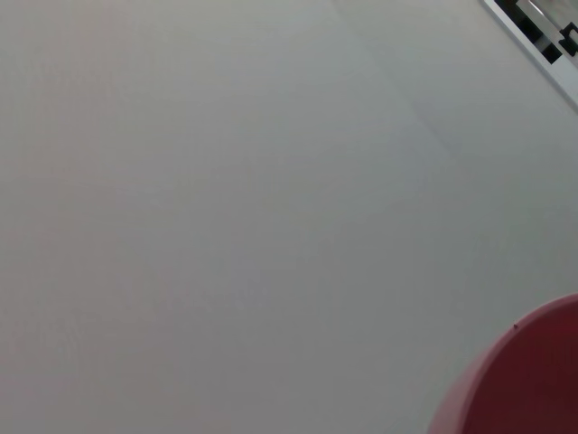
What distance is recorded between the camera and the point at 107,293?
0.48 meters

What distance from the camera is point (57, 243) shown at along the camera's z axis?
48.7 cm

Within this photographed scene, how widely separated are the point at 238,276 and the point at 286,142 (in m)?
0.17

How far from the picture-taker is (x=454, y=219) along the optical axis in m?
0.64

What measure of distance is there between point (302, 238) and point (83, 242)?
20.8cm

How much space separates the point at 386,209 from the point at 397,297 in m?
0.10

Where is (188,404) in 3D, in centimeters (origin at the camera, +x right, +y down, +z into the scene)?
(-7.7, 15.1, 45.0)

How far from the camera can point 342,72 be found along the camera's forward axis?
69.6 cm

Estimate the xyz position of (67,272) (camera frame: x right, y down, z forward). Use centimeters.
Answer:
(-18.6, 4.6, 47.8)

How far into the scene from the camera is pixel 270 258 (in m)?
0.54

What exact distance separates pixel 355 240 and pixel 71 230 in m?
0.28

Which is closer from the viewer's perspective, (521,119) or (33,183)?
(33,183)

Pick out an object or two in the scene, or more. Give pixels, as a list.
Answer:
- bowl (528, 384)

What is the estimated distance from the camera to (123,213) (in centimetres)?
51.8

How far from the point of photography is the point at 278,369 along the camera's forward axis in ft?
1.59

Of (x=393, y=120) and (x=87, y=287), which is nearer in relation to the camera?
(x=87, y=287)

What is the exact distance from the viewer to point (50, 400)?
427 millimetres
